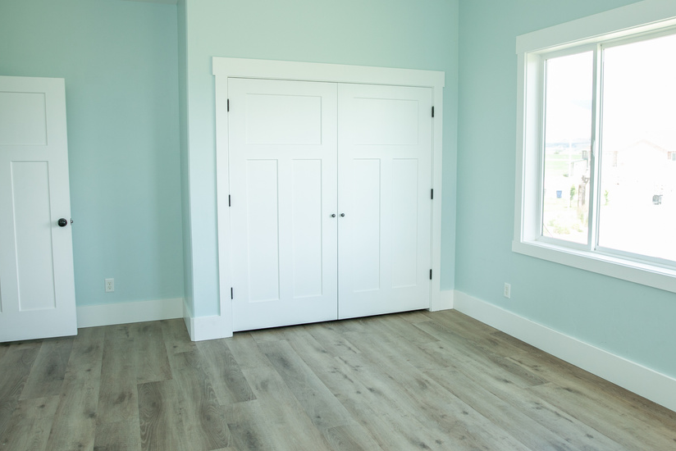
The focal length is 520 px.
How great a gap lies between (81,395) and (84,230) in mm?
1625

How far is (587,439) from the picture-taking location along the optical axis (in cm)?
244

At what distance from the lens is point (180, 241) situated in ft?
14.9

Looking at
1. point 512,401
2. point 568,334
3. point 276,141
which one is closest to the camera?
point 512,401

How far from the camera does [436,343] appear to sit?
12.4ft

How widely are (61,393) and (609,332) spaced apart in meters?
3.21

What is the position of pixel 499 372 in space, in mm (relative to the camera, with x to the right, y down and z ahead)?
(1007, 917, 3239)

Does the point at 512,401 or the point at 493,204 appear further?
the point at 493,204

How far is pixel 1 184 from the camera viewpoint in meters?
3.84

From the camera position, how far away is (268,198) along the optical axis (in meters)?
4.02

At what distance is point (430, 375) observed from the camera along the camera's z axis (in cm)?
324

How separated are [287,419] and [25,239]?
2496mm

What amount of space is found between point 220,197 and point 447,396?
2.11m

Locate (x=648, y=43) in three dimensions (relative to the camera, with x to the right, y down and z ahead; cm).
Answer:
(178, -104, 286)

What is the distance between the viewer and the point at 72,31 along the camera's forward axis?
4121 millimetres

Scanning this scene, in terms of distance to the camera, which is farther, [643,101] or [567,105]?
[567,105]

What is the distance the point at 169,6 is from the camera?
14.1ft

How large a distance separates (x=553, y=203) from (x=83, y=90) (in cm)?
367

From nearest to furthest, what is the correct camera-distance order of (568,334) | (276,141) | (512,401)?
(512,401) → (568,334) → (276,141)

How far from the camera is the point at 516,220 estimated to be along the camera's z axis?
3796 mm

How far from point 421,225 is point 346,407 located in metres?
2.00

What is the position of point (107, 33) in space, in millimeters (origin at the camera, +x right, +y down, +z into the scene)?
(-1808, -1520, 4200)

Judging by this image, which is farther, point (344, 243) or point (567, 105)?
point (344, 243)
